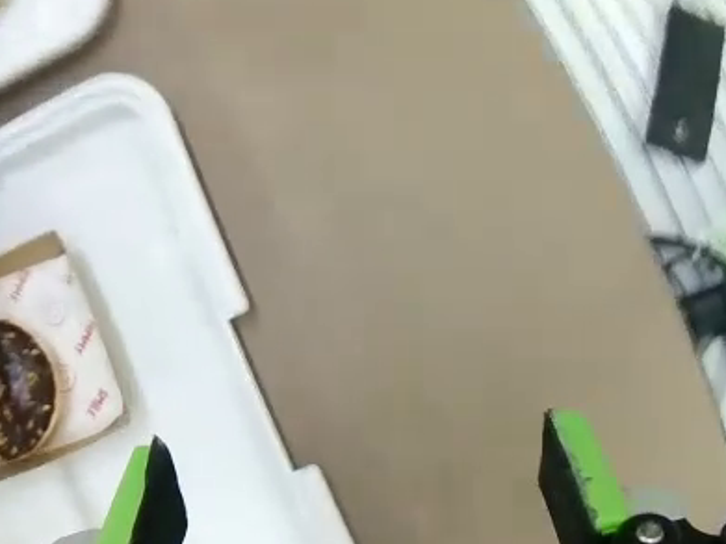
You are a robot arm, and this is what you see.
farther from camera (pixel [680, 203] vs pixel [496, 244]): Pixel [680, 203]
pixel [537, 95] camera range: 417 millimetres
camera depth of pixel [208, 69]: 425 millimetres
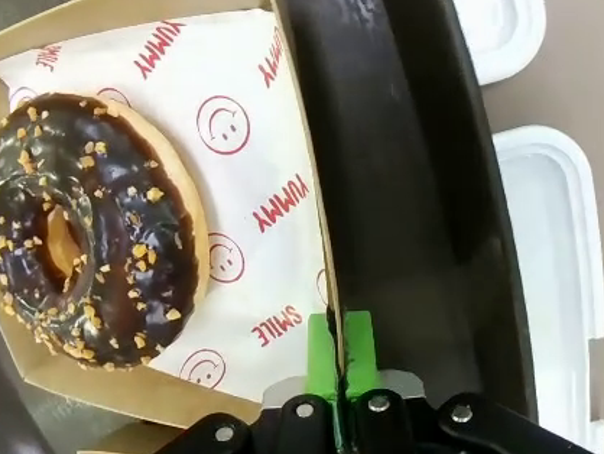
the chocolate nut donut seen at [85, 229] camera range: 139 millimetres
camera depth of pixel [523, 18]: 300 millimetres
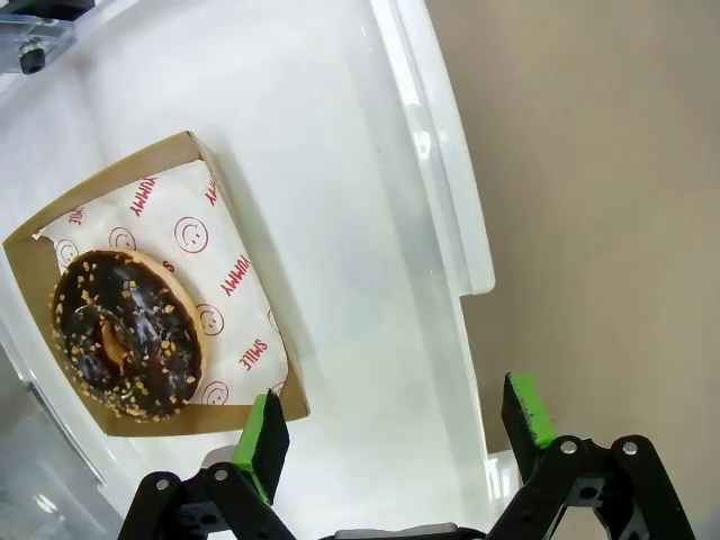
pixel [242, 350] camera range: 198 millimetres
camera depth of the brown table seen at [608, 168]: 158 millimetres
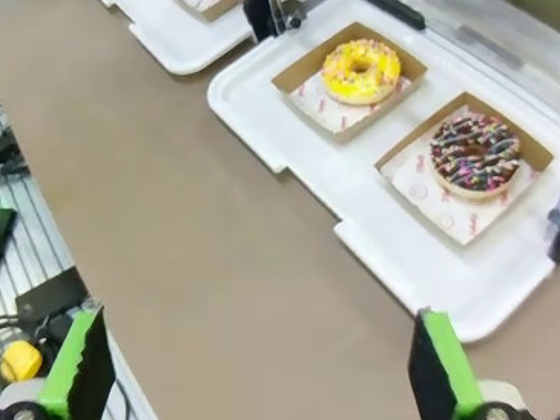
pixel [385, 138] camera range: 603 millimetres
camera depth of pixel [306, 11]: 702 millimetres
